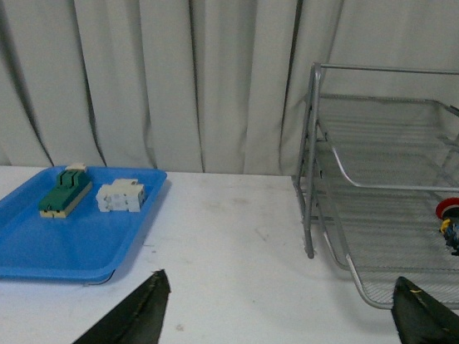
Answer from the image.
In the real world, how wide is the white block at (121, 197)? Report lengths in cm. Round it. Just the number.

8

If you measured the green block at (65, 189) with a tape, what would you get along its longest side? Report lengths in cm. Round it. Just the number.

12

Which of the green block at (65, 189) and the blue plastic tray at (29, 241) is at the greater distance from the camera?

green block

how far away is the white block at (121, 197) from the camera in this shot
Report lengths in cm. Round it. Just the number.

59

